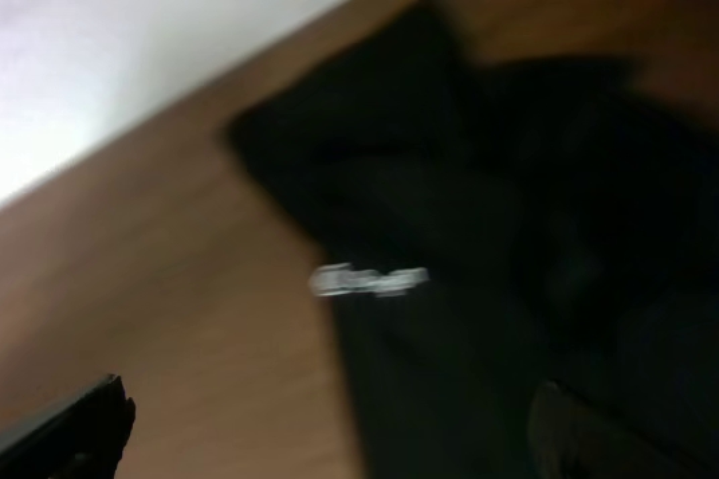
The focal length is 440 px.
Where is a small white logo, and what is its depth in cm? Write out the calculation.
Pixel: (337, 281)
Opposite edges: (310, 279), (428, 279)
Size in pixels = 428 − 310 = 118 px
Physical size ≈ 8.5 cm
Depth = focal length × physical size ÷ size in pixels = 440 × 8.5 ÷ 118 = 31.7 cm
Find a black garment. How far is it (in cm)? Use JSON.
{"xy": [507, 176], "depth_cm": 28.6}
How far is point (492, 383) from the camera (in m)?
0.26
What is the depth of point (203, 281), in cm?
34.9
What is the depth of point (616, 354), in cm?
24.5
